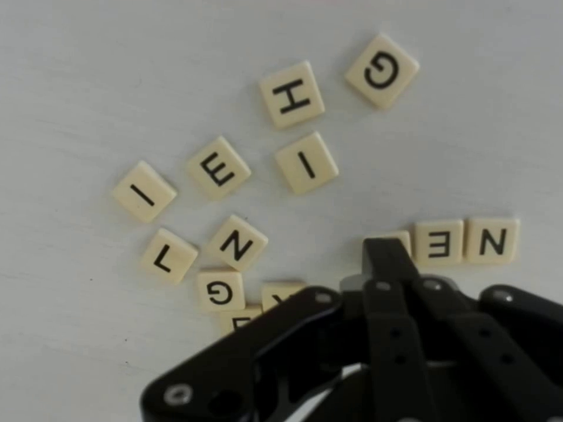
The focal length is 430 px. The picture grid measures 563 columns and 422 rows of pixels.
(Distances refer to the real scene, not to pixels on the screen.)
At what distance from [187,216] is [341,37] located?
89mm

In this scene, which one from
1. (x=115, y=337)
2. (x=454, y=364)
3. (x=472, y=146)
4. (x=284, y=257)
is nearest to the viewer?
(x=454, y=364)

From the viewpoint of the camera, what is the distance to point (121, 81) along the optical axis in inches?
6.20

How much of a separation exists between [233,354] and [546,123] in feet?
0.44

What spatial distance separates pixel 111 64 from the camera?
155 millimetres

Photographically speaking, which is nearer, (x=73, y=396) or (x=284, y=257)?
(x=284, y=257)

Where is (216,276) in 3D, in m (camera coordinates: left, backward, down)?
(0.027, -0.181, 0.028)

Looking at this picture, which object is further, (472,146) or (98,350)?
(98,350)

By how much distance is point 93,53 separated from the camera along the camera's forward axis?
0.507ft

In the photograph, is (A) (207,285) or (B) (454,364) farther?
(A) (207,285)

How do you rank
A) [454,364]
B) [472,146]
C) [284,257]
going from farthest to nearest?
[284,257], [472,146], [454,364]

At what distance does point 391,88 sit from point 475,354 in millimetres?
93

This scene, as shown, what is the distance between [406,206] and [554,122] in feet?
0.20

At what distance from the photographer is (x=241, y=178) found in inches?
6.44

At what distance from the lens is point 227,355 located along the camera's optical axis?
0.10 metres

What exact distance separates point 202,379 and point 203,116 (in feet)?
0.32

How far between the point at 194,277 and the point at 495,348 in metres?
0.13

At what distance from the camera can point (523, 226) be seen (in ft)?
0.54

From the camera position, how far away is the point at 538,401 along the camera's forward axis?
72mm

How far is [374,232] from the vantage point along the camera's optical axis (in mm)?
171

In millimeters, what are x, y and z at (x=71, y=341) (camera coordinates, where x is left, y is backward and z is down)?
(97, -205, 61)

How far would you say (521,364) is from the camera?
0.276 ft

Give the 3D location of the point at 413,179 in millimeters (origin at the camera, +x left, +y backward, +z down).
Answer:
(-50, -161, -12)
